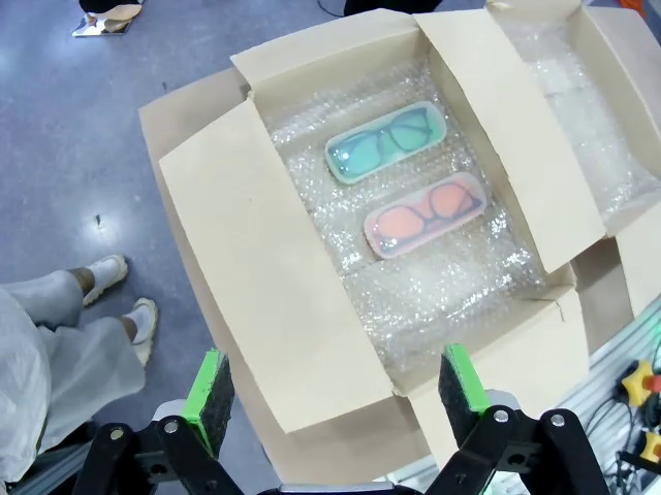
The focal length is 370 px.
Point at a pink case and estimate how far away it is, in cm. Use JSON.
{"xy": [426, 213], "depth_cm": 47.0}
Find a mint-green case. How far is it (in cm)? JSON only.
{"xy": [388, 141], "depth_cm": 45.7}
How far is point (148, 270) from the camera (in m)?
1.280
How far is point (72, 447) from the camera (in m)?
0.995
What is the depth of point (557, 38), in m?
0.508
